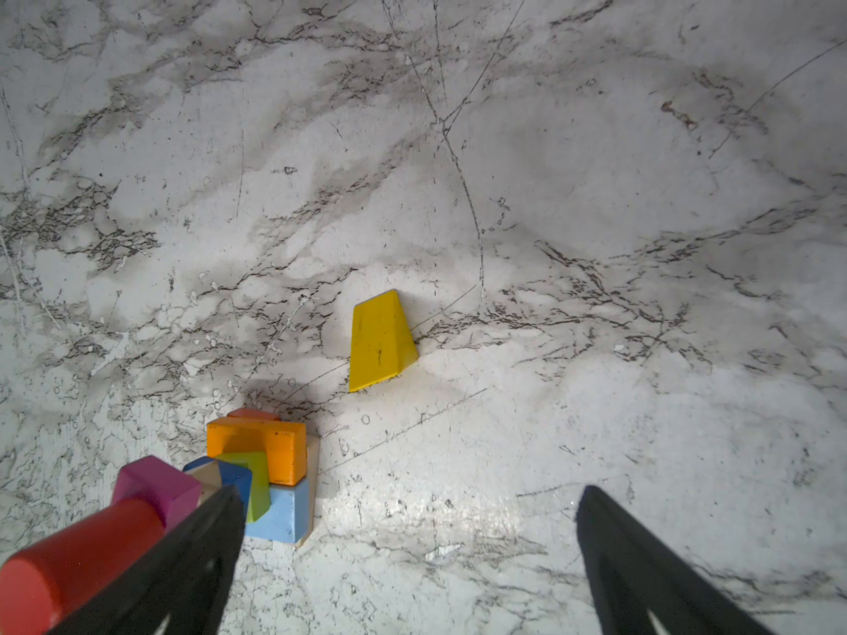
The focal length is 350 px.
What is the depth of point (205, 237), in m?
0.24
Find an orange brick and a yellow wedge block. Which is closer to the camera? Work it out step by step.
Orange brick: at (233, 433), depth ≈ 20.5 cm
Yellow wedge block: at (385, 353), depth ≈ 17.9 cm
Depths: 17.9 < 20.5
Closer: yellow wedge block
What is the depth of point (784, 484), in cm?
16.6
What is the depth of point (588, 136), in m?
0.18
